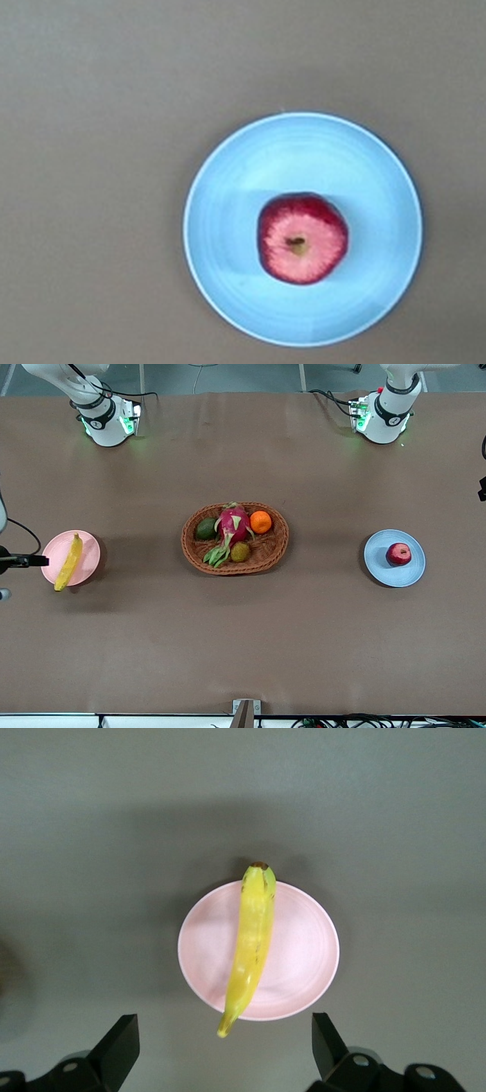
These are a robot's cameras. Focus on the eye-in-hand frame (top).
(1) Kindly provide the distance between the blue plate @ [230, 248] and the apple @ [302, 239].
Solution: Roughly 99 mm.
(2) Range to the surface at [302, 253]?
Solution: Roughly 525 mm.
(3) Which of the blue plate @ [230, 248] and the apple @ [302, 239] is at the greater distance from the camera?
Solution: The blue plate.
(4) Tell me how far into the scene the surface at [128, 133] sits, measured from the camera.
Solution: Roughly 608 mm.
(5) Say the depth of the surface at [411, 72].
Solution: Roughly 587 mm.
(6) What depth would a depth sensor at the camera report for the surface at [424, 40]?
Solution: Roughly 584 mm.
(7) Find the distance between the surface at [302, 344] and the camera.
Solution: Roughly 592 mm.
